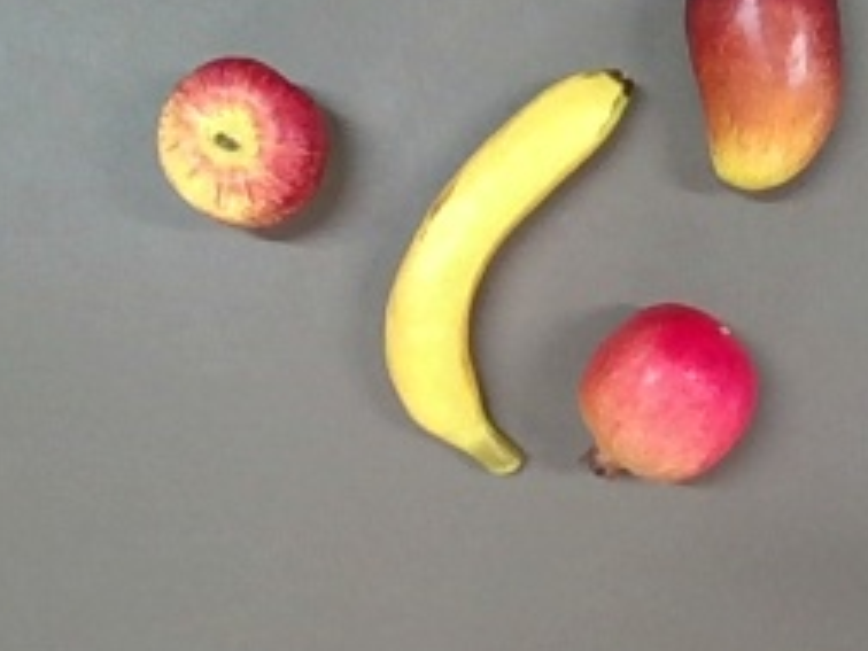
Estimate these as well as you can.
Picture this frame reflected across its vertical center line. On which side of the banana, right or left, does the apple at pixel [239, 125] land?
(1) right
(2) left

1

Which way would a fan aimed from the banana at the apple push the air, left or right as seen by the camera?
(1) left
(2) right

1

